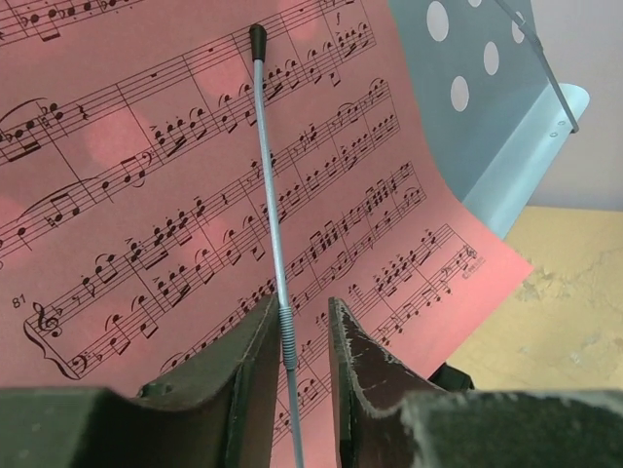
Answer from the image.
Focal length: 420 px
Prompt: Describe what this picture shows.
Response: A dark gripper is in front of pink sheet music with a thin grey metal rod across it, with a blue polka-dot item behind and a yellowish surface to the right.

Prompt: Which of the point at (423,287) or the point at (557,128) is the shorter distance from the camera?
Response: Pretty sure it's the point at (423,287).

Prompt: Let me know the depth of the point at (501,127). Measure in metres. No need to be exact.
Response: 0.27 m.

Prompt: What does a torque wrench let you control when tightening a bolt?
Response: How much turning force is applied

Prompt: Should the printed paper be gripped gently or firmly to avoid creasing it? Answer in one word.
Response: Gently

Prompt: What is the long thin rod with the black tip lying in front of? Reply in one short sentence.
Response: The rod is in front of the pink sheet music.

